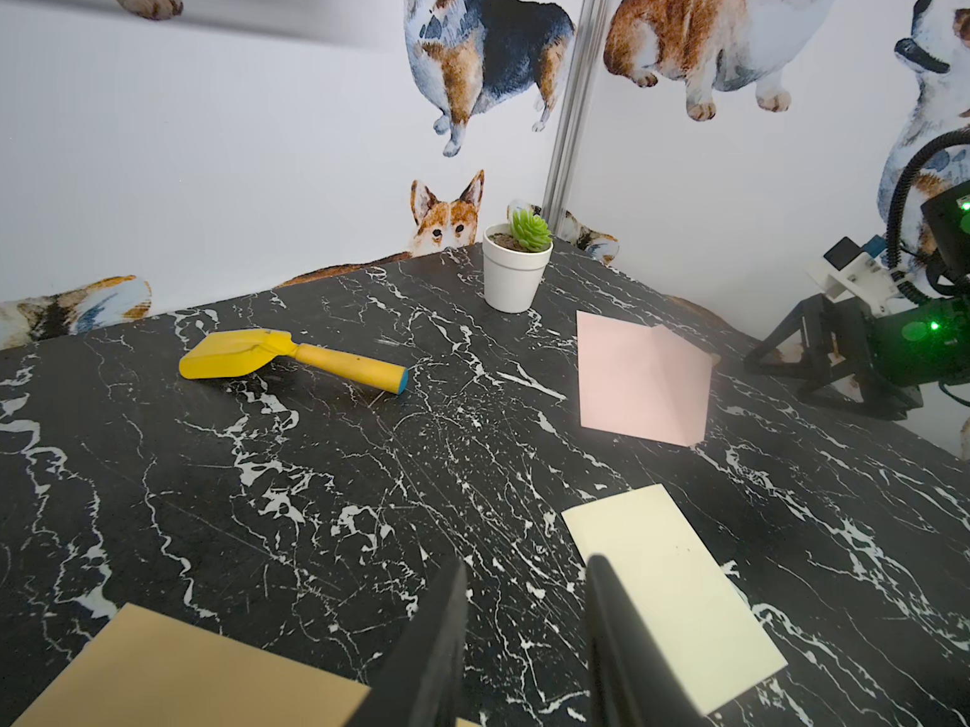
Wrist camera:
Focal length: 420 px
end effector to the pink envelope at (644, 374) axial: 38 cm.
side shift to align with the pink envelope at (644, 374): 14 cm to the right.
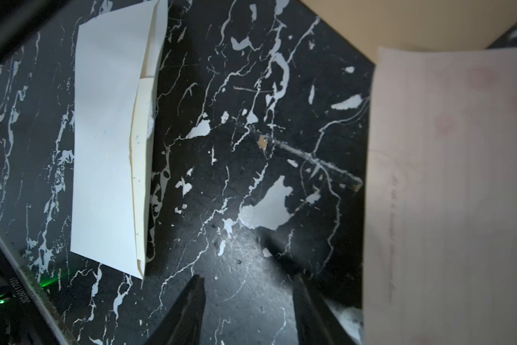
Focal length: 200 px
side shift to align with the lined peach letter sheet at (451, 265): 9 cm to the right.
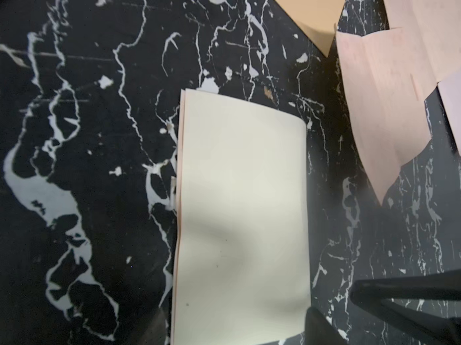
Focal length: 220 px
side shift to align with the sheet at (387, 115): 17 cm to the right.
